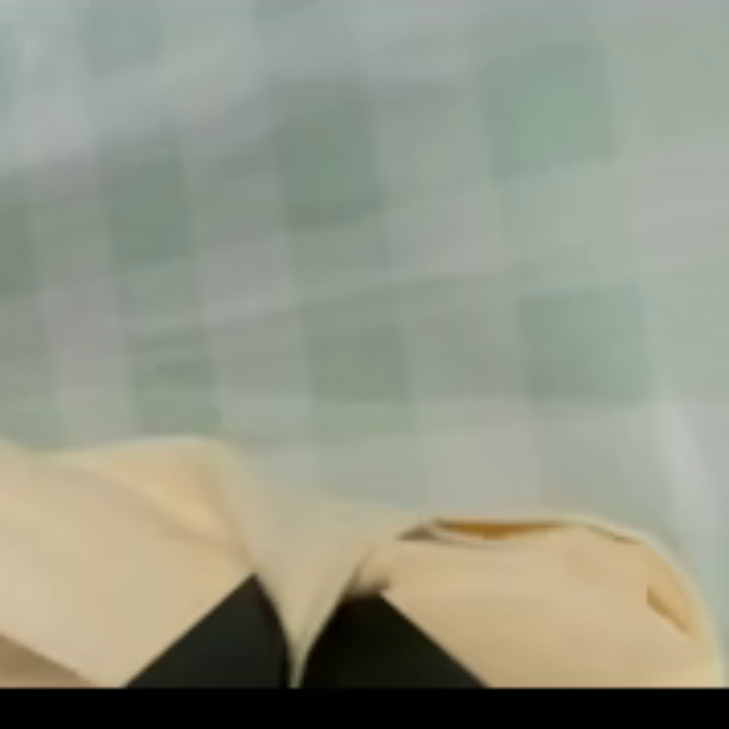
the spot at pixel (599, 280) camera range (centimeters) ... 30.6
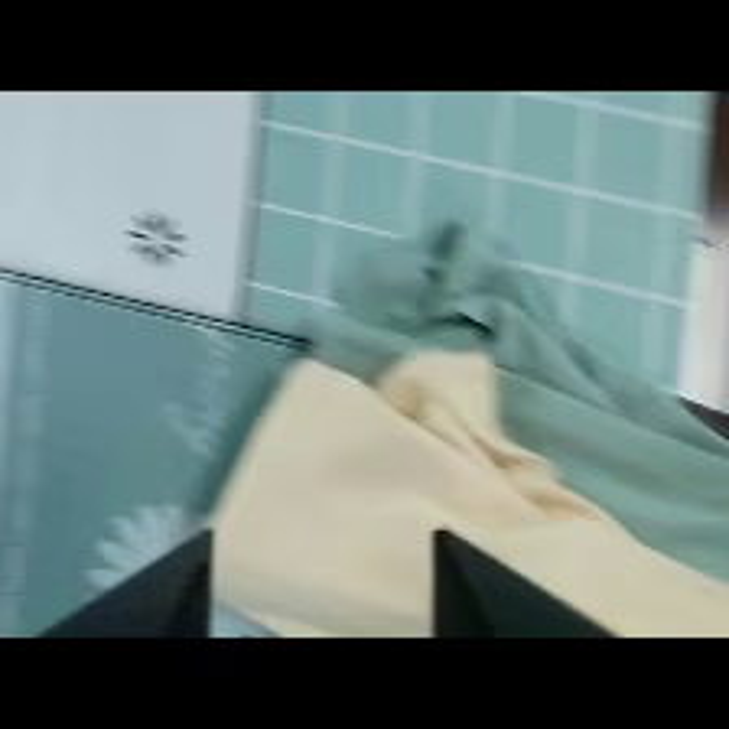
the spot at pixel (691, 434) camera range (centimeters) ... 47.6
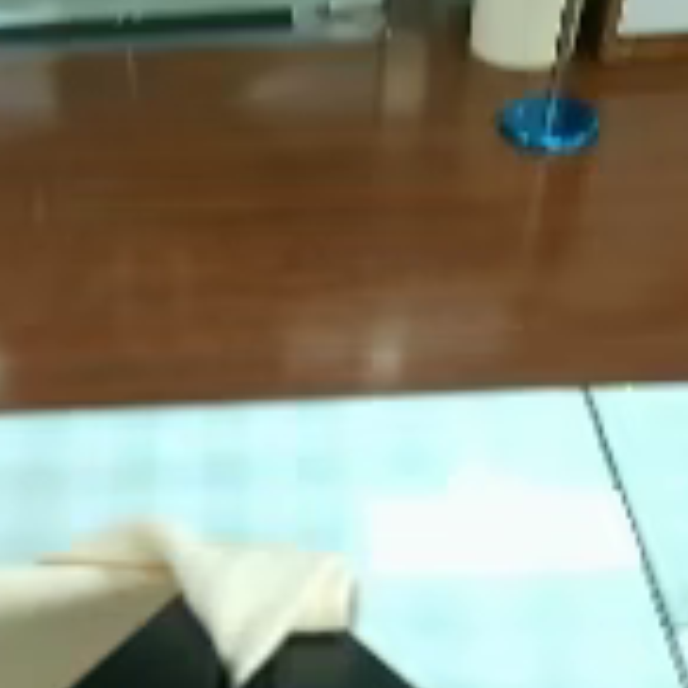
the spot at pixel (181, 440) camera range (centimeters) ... 88.3
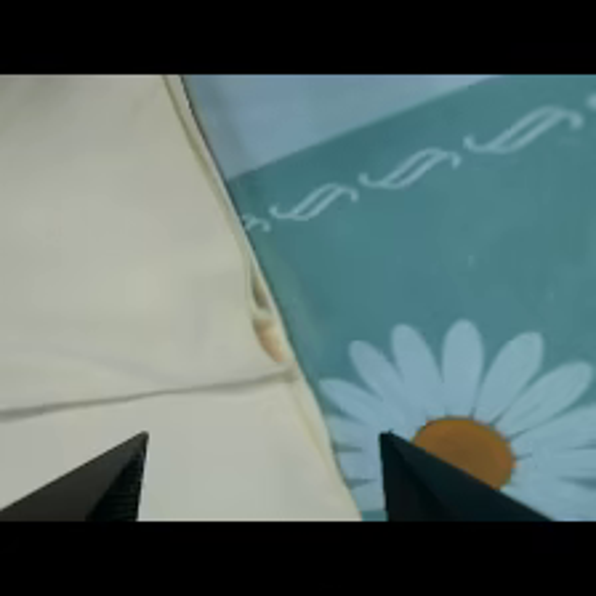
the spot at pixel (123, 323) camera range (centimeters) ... 28.5
